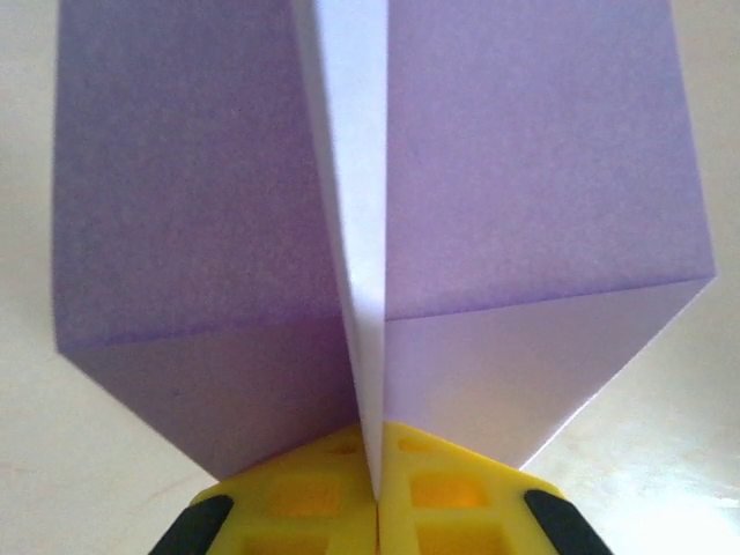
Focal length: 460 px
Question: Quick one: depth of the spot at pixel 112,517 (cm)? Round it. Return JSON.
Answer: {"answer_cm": 13}

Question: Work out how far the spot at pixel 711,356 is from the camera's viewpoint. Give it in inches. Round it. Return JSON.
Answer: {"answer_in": 6}

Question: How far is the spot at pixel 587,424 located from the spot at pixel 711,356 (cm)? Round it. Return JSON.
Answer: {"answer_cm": 5}

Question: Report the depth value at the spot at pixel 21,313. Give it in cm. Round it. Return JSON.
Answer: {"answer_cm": 11}

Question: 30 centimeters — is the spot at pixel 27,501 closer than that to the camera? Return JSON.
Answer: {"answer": true}

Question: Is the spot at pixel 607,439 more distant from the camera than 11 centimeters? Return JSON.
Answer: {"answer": true}

